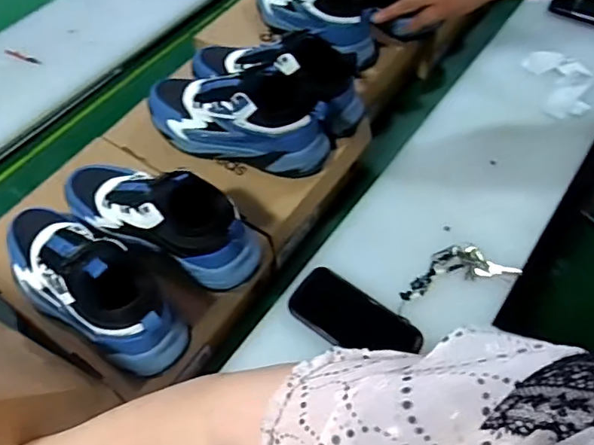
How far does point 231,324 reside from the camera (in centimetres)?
71.3

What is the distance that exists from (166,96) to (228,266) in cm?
27.3

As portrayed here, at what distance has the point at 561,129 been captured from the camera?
2.852 feet

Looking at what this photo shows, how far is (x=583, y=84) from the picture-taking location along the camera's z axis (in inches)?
36.39

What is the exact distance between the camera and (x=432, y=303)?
0.70 meters

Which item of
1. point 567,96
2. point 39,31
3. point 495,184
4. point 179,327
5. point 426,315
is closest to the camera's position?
point 179,327

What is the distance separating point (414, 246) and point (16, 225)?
51.7cm

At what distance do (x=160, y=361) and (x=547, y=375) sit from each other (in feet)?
1.45

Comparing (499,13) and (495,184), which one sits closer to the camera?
(495,184)

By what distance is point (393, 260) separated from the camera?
737mm

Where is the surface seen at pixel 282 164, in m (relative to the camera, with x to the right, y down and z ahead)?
(-0.020, -0.079, 0.711)

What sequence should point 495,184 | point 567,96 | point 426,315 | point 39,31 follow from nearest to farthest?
point 426,315 → point 495,184 → point 567,96 → point 39,31

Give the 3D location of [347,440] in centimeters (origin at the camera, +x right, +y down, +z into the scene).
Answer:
(1.9, 8.2, 20.5)

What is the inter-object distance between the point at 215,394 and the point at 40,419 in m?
0.19

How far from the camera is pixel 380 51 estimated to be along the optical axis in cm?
87.7

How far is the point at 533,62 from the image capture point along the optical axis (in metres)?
0.96

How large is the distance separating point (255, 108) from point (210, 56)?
0.18 metres

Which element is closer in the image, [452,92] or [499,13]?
[452,92]

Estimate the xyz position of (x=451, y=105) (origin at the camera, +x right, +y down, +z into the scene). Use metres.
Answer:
(0.270, -0.205, 0.927)

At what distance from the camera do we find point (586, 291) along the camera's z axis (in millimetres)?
1579

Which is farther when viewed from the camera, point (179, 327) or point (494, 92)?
point (494, 92)

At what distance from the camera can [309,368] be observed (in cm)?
29.9

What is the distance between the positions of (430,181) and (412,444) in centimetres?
66.8
